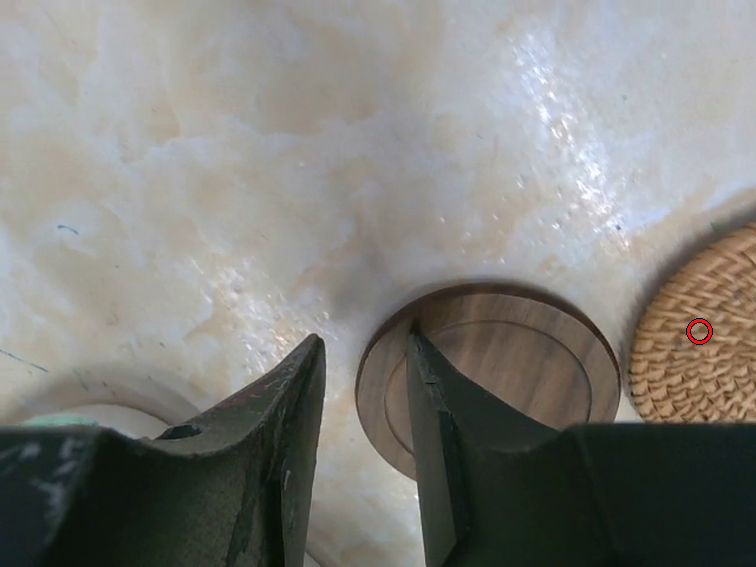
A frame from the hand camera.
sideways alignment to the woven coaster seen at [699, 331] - 10.1 centimeters right
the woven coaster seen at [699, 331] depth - 13.8 centimeters
